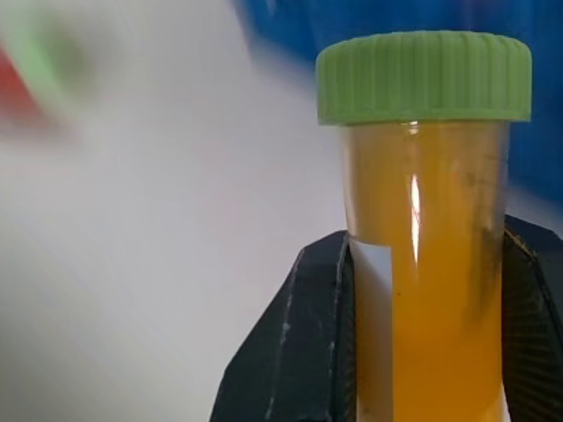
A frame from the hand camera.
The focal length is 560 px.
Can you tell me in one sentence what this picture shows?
Dark gripper fingers hold a clear tube of orange-yellow contents with a ridged green cap, in front of a blurry pale surface with patches of blue, green and red.
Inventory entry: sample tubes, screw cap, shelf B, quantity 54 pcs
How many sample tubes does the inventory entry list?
54 pcs
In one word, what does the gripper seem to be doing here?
Holding
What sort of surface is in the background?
A plain, pale, blurry surface
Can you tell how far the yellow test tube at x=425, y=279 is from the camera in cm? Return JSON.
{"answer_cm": 7.8}
